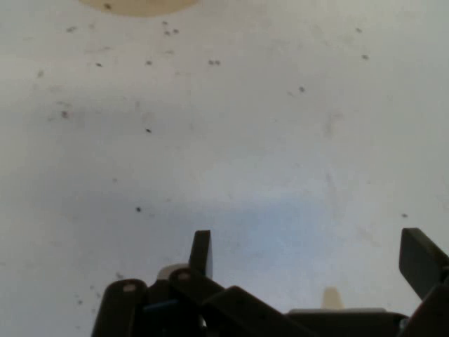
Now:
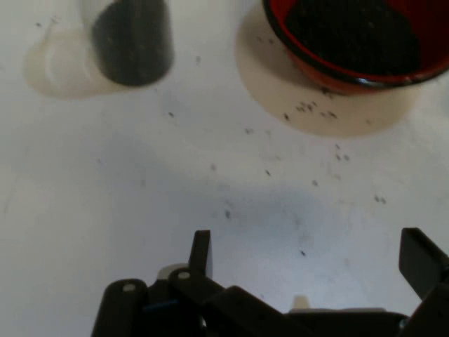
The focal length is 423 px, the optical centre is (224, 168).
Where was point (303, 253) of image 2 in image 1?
[149, 131]
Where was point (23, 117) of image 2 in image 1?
out of view
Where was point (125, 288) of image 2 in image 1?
on the gripper
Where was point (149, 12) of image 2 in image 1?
out of view
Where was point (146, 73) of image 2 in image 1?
out of view
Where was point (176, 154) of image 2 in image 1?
out of view
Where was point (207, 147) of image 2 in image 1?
[30, 55]
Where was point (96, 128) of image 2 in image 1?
out of view
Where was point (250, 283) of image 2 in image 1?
[101, 171]
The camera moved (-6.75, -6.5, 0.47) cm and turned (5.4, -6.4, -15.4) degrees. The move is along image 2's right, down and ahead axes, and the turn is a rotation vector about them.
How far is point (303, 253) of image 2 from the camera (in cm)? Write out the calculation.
Match in image 1: (149, 131)
Lens distortion: small
With the camera's turn undone = (149, 131) rotated by (-5.4, 6.4, 15.4) degrees = (204, 159)
Shift in x = 204 - 303 = -99 px
Pixels from centre = 204 - 224 = -20 px
Depth = (focal length * move right - pixels from centre * move ahead) / shift = (423 * (-6.75) - (-20) * 0.47) / (-99) = (-2855.25 - (-9.4)) / (-99) = -2845.85 / (-99) = 28.7 cm
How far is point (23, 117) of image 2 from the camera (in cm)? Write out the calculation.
Match in image 1: out of view, so can't triangulate
Depth by eye ~ 32.7 cm
